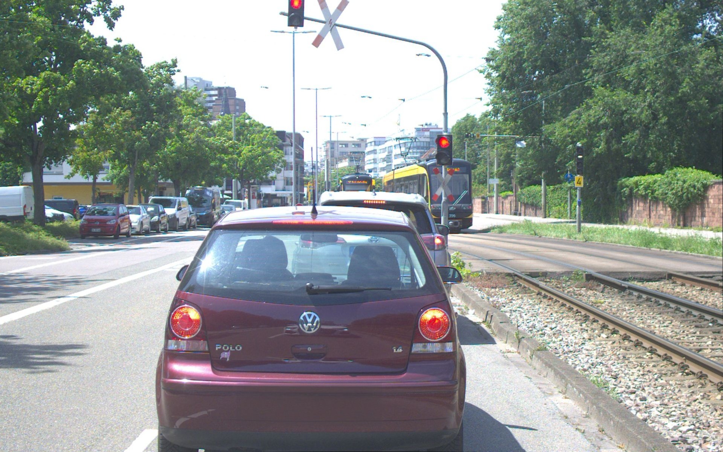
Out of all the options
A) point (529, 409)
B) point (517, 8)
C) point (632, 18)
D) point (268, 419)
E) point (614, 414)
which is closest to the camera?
point (268, 419)

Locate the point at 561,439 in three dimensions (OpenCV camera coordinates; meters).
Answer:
(1.33, 1.43, 8.51)

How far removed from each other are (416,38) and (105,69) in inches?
843

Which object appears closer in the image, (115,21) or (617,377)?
(617,377)

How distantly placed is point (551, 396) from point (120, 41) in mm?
42424

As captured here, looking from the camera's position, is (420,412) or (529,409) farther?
(529,409)

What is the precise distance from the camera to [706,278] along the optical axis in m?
23.5

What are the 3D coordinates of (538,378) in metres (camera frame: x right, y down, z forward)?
(1.59, 1.39, 11.46)

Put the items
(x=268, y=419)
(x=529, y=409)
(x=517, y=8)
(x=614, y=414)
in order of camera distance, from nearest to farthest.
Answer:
(x=268, y=419) < (x=614, y=414) < (x=529, y=409) < (x=517, y=8)

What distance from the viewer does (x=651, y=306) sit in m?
19.2

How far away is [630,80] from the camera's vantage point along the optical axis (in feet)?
234

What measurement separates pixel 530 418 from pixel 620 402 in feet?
2.26

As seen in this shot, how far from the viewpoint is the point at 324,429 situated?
6.25m

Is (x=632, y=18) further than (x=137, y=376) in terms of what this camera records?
Yes

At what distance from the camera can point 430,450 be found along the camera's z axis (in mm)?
6452

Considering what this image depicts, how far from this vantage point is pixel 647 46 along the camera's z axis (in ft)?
232

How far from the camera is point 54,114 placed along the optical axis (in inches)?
2004

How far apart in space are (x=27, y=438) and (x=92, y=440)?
396 mm

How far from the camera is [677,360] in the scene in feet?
40.6

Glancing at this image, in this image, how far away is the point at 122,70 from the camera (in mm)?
49799

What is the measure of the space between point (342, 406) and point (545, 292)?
1567 cm

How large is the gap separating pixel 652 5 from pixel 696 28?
2700 millimetres

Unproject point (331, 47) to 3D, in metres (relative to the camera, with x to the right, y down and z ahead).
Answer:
(-0.65, -4.13, 30.78)
